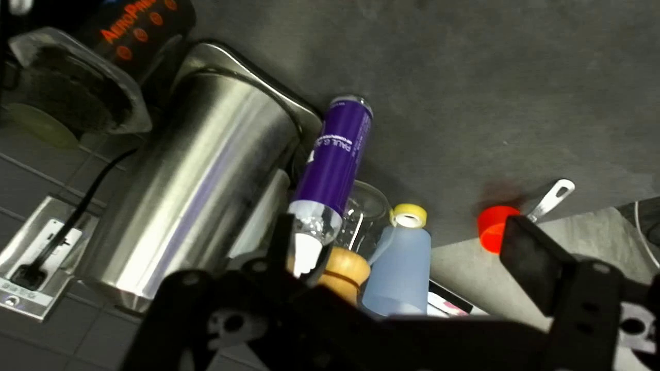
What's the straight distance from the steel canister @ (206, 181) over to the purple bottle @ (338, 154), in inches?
4.8 inches

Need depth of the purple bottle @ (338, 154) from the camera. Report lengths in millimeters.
333 millimeters

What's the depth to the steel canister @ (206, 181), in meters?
0.340 meters

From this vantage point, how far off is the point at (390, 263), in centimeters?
50.3 centimeters

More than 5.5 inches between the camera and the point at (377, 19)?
yes

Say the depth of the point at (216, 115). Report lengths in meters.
0.367 meters

